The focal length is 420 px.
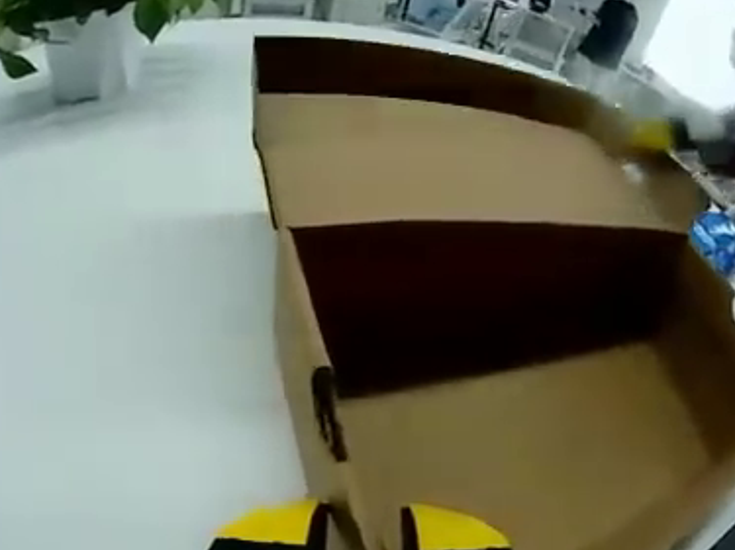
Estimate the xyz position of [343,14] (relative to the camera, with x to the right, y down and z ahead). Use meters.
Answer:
(-0.166, -1.910, 2.575)

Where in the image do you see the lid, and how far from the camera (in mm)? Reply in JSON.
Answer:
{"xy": [455, 157], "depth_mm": 212}

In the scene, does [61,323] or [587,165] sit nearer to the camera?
[61,323]

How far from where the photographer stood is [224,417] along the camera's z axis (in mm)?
184

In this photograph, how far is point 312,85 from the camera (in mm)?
255

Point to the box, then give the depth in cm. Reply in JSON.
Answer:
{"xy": [543, 449], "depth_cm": 18.7}

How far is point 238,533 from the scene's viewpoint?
0.265ft

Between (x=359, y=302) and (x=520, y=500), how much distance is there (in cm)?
12.2

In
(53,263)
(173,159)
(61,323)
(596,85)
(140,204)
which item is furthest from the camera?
(596,85)

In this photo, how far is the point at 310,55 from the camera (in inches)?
9.58

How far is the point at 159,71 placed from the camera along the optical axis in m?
0.513

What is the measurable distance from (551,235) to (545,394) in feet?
0.296

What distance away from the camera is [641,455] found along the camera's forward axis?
0.190m

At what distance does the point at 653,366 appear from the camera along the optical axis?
244 mm

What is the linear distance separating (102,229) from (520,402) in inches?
11.96

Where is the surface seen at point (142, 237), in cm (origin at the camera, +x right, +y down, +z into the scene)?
(-15.9, -2.9, 26.2)

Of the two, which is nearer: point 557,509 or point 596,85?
point 557,509

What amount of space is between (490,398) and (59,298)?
10.57 inches

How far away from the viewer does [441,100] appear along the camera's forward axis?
0.905ft
